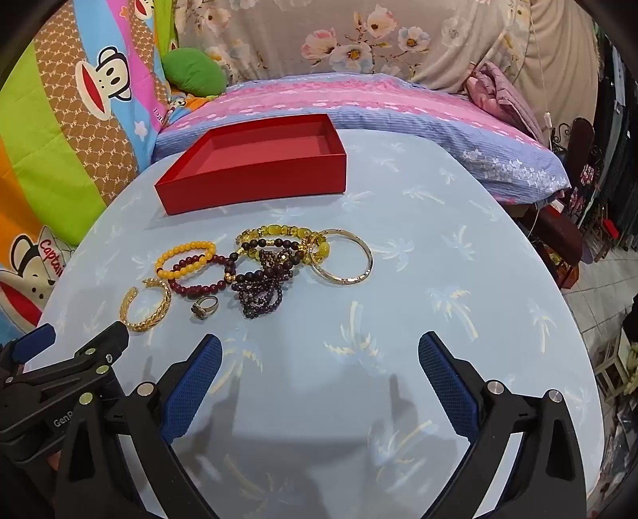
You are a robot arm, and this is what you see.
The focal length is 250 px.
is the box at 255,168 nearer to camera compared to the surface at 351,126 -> yes
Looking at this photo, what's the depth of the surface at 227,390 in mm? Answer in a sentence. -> The surface at 227,390 appears at a camera distance of 145 mm.
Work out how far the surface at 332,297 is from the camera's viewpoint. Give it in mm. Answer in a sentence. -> The distance between the lens and the surface at 332,297 is 193 mm.
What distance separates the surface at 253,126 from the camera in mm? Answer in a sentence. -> The surface at 253,126 has a depth from the camera of 417 mm.
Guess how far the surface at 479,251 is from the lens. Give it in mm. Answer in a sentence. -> As far as I can tell, the surface at 479,251 is 220 mm from the camera.
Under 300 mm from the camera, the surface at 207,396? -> yes
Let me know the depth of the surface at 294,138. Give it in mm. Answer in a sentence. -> The surface at 294,138 lies at roughly 440 mm from the camera.
